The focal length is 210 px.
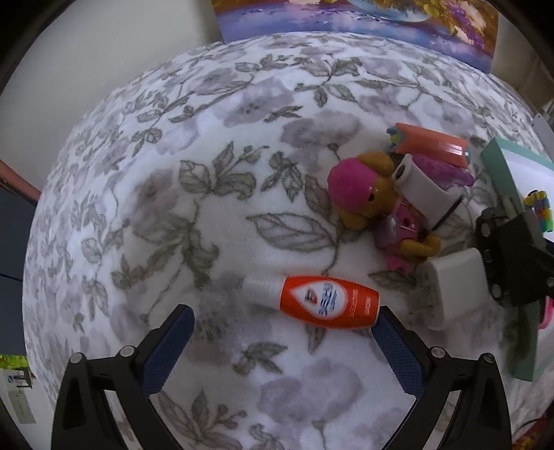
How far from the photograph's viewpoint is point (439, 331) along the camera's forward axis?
4.04 inches

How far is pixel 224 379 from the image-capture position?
114mm

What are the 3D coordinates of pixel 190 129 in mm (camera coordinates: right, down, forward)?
(-85, -107, 167)

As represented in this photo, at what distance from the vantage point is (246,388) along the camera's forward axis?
111 millimetres

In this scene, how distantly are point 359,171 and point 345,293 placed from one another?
0.210ft

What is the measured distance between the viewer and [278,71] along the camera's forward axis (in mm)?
189

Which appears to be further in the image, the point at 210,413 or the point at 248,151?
the point at 248,151

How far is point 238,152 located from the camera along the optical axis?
158 mm

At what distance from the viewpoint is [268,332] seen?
0.119 m

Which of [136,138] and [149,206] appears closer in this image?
[149,206]

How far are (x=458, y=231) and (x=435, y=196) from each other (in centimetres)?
6.0

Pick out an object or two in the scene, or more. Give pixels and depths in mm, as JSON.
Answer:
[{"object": "white charger", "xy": [450, 283], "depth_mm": 88}, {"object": "orange bottle", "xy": [325, 301], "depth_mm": 102}, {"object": "floral cloth", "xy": [215, 145], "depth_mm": 165}]

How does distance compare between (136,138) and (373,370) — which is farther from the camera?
(136,138)

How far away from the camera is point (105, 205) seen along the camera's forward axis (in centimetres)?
16.7

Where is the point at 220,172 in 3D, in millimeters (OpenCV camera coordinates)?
(-47, -56, 154)

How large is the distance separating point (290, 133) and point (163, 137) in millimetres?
121

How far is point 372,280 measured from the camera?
0.120 metres

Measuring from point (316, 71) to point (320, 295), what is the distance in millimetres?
221
